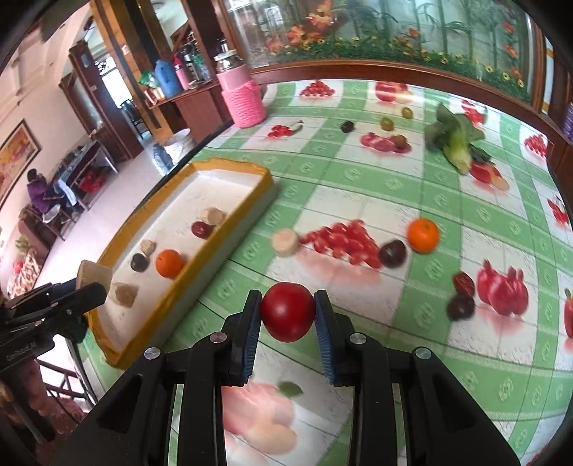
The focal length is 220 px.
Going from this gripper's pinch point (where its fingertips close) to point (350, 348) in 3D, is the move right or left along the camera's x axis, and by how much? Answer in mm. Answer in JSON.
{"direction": "right", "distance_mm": 24}

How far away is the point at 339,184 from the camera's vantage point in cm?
27.4

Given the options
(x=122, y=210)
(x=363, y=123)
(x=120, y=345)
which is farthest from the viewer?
(x=122, y=210)

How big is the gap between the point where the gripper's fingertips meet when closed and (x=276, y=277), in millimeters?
91

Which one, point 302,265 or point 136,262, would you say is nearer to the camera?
point 302,265

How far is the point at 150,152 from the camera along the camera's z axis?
2.748m

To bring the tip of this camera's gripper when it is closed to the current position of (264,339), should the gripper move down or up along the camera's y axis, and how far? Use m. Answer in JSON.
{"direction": "down", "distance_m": 0.054}

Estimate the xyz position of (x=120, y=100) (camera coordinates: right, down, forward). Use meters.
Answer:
(-3.182, -2.678, 2.719)

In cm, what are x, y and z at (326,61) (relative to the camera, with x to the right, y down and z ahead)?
(21.8, -92.8, 86.2)

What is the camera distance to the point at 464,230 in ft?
0.630

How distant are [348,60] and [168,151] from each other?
162.5 cm

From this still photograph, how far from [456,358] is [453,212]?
0.167 meters

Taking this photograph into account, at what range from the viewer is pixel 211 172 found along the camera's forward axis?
0.340 meters

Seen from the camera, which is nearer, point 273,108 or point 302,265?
point 302,265

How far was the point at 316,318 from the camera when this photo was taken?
0.107 m

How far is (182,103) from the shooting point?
4.251 ft

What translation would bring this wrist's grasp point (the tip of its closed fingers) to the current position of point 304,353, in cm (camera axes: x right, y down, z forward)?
(1.6, 6.1, 4.0)

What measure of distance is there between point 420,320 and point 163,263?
27.6 cm

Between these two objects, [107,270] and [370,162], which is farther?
[370,162]

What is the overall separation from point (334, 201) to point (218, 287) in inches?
6.54

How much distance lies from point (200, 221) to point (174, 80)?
5.480 ft

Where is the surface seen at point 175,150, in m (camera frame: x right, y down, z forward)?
(-0.950, -0.776, 1.638)

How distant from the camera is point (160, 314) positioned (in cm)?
17.5

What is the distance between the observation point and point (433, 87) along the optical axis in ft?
2.249

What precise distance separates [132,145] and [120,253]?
3.771 meters

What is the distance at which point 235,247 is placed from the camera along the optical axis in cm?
25.0

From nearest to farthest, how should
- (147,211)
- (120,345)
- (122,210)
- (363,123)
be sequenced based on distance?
(120,345) → (147,211) → (363,123) → (122,210)
